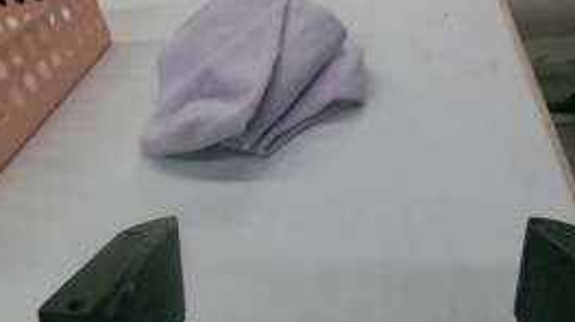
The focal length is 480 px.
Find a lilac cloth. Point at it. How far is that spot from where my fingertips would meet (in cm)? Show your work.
Where the fingertips would meet: pixel (350, 249), depth ≈ 11.2 cm
Lilac cloth: pixel (260, 75), depth ≈ 20.2 cm
Ahead = object depth − fingertip depth = 20.2 − 11.2 = 9.0 cm
Right of the fingertips ≈ -3.1 cm
Down from the fingertips ≈ -6.9 cm
Total distance = √(ahead² + right² + down²) = √(9.0² + (-3.1)² + (-6.9)²) = 11.8 cm
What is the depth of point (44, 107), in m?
0.27
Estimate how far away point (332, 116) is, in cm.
22.8
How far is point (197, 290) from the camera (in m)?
0.17
